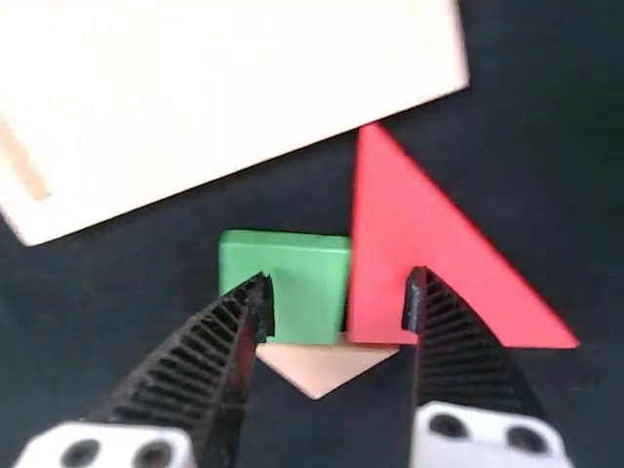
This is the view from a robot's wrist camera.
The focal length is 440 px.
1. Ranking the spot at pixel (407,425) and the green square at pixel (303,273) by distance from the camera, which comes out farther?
spot at pixel (407,425)
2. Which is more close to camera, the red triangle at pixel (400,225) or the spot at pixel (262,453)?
red triangle at pixel (400,225)
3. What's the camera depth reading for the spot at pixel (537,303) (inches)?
5.3
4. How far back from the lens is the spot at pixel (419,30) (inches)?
4.0
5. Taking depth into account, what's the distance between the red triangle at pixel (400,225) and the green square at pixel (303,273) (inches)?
1.2
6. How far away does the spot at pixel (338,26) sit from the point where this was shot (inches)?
4.0
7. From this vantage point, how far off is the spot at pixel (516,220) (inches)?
5.0
